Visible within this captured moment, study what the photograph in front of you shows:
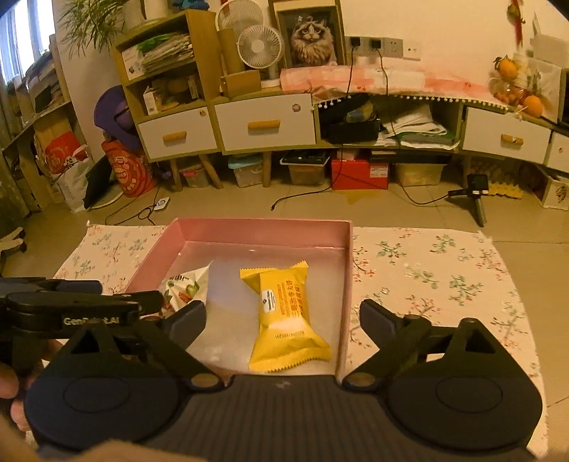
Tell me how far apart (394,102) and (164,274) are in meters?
0.936

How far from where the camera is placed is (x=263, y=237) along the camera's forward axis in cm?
35.7

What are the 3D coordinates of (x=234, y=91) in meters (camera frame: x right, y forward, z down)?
(-0.172, 0.830, -0.541)

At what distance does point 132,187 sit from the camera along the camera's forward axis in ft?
4.098

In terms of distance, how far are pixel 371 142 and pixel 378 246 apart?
2.198 ft

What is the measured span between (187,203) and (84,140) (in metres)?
1.108

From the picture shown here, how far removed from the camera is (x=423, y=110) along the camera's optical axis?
0.796 m

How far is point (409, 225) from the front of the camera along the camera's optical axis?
32.58 inches

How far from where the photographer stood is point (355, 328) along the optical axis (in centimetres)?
25.4

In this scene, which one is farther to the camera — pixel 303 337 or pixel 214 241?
pixel 214 241

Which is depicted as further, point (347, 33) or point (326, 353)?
point (347, 33)

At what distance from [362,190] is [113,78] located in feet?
4.833

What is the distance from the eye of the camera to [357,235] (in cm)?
35.8

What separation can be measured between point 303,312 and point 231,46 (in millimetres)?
1028

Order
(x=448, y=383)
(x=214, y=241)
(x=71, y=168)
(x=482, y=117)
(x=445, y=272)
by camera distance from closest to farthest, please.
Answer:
(x=448, y=383), (x=445, y=272), (x=214, y=241), (x=482, y=117), (x=71, y=168)

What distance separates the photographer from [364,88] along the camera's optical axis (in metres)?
0.744

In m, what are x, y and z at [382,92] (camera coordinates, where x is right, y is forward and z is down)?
(0.336, 0.736, -0.500)

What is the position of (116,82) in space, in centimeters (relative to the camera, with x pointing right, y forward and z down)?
(-94.2, 107.5, -90.6)

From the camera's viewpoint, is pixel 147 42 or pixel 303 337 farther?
pixel 147 42

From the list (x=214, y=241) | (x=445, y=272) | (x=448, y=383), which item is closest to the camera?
(x=448, y=383)

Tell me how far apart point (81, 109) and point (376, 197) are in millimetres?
1849

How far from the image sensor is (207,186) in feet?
3.949

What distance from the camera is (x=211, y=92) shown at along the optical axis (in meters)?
0.870
